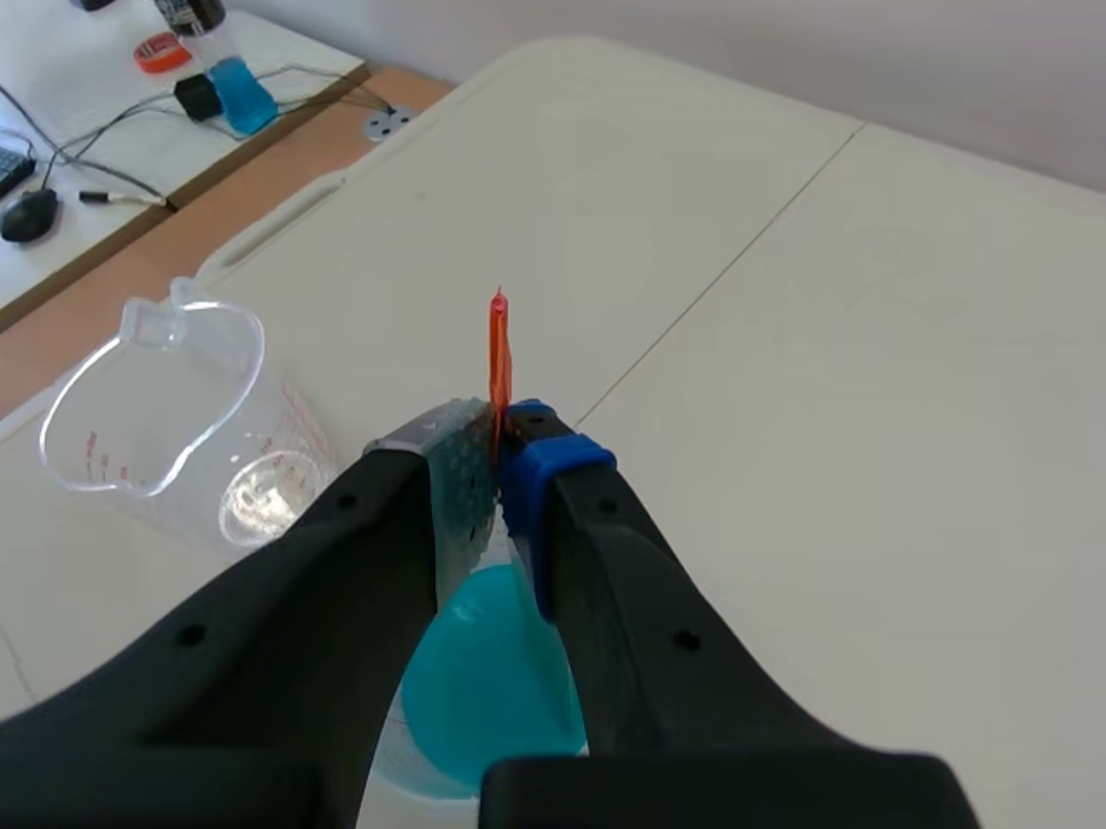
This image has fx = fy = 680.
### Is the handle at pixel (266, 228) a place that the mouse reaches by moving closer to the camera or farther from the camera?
closer

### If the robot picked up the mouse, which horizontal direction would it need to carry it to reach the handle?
right

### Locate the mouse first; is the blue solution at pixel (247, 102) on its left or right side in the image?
right

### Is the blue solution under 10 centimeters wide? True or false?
true

